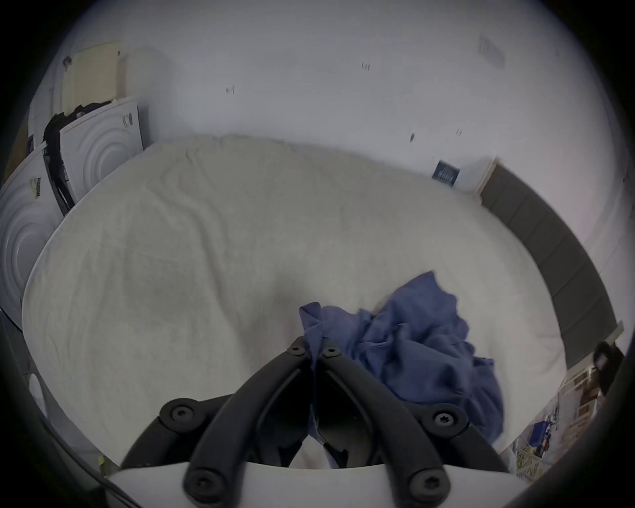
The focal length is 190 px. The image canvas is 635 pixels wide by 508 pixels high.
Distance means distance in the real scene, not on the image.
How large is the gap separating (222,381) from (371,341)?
0.188 meters

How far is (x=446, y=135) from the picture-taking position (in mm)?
743

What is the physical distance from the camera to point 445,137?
750mm

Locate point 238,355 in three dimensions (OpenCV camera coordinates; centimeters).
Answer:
(-9.5, 12.0, 19.3)

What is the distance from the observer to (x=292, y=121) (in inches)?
30.87

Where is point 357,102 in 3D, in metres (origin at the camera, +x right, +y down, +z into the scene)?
(0.188, -0.734, 0.696)

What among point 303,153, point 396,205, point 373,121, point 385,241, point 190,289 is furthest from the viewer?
point 373,121

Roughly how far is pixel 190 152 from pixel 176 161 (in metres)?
0.094

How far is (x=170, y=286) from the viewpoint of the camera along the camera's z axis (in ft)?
0.735

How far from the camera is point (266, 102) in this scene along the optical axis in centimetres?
70.6

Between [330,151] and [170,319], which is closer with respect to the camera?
[170,319]

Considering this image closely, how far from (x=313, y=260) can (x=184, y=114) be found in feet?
3.847

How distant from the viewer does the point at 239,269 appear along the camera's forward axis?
272mm

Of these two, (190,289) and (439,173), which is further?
(439,173)

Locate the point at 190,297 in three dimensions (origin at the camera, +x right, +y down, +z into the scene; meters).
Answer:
(-0.179, 0.060, 0.223)

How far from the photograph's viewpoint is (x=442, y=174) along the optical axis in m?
0.914

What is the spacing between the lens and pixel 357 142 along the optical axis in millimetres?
848

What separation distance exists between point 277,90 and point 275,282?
929mm

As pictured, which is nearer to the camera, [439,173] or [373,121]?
[373,121]

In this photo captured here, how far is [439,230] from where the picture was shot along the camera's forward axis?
1.581ft

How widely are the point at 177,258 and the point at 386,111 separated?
1.023 meters

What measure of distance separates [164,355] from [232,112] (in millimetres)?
1069

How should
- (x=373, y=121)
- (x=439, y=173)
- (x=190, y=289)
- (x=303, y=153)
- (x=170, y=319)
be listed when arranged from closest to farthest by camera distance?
(x=170, y=319), (x=190, y=289), (x=303, y=153), (x=373, y=121), (x=439, y=173)
